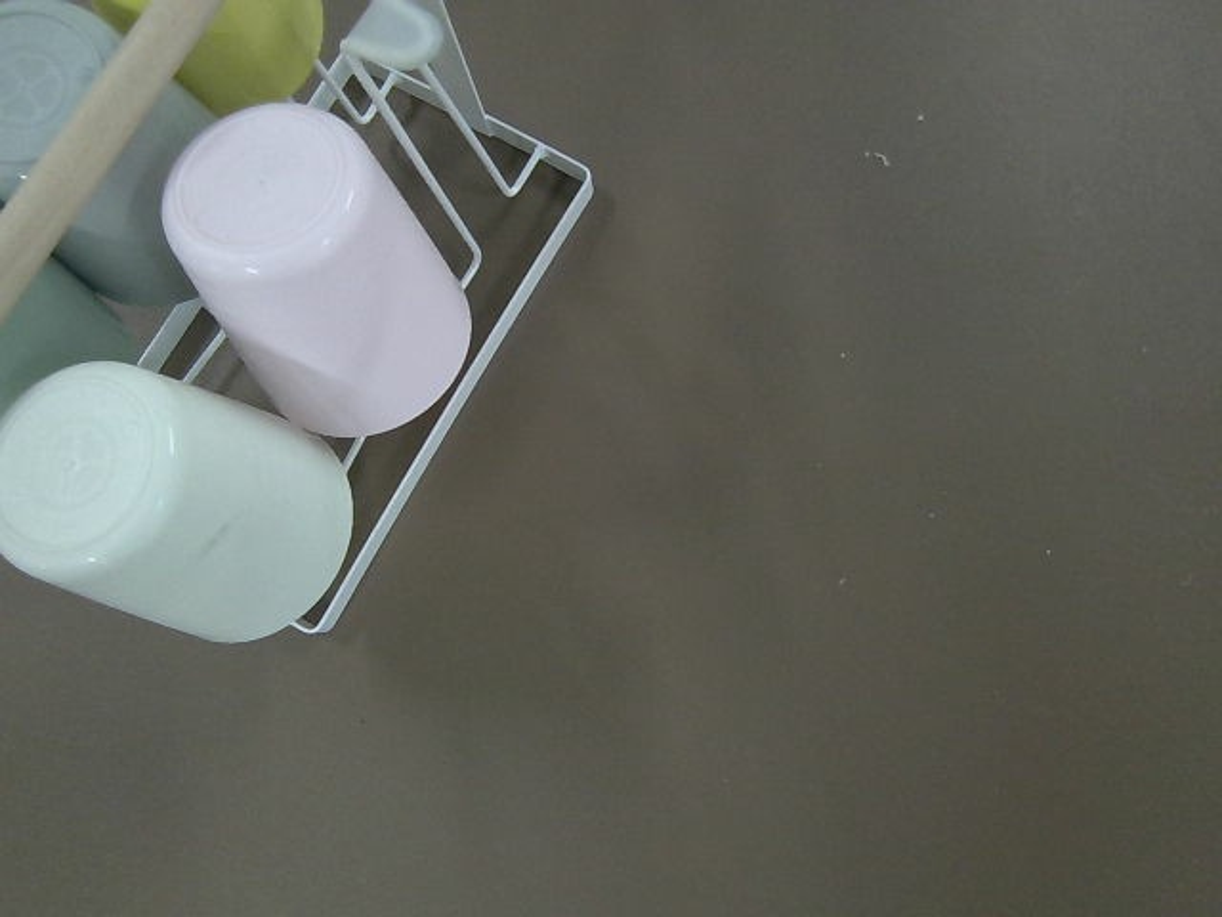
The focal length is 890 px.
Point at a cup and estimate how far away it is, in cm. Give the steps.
Location: (159, 497)
Opposite edges: (131, 611), (204, 392)
Apparent size = √((204 - 131)² + (611 - 392)²) = 231 px
True size ≈ 6.2 cm
Distance = focal length × true size / apparent size = 890 × 6.2 / 231 = 23.9 cm
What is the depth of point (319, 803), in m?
0.357
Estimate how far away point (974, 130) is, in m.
0.394
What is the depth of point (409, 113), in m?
0.411
